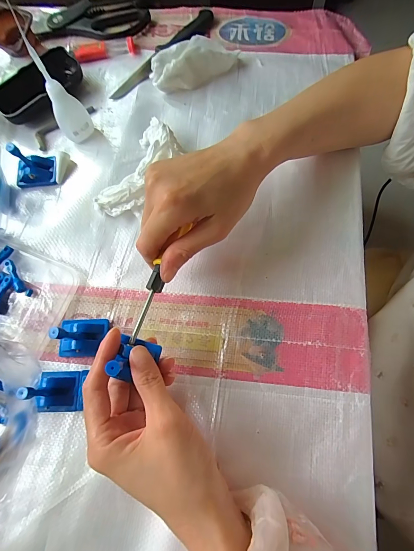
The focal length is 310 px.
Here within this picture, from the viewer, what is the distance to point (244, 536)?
0.189 meters

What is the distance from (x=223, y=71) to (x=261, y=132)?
0.184m

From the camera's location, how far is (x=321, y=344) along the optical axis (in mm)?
269

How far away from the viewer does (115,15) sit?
43.5cm

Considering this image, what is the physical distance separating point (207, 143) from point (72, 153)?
0.526 feet

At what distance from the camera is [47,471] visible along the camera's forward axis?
0.847ft

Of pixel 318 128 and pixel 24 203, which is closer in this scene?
pixel 318 128

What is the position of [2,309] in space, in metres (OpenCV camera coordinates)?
(-0.202, 0.034, 0.311)

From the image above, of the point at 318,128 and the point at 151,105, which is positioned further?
the point at 151,105

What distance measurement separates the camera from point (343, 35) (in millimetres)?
413

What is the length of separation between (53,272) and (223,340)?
0.611 ft

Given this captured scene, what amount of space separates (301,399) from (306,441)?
3.2cm

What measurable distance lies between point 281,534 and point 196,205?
214 mm

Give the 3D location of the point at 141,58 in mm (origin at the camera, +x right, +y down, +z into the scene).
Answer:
(-84, -281, 412)

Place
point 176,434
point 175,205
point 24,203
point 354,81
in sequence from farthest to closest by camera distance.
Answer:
1. point 24,203
2. point 354,81
3. point 175,205
4. point 176,434

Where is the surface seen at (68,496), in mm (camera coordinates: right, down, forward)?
(-112, 180, 249)

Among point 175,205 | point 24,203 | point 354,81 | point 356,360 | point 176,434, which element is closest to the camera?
point 176,434

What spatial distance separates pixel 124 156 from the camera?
353 mm

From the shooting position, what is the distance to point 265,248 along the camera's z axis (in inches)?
12.18

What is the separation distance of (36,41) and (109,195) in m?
0.285

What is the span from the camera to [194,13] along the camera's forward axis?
426mm

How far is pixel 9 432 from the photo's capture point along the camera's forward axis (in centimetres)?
26.8
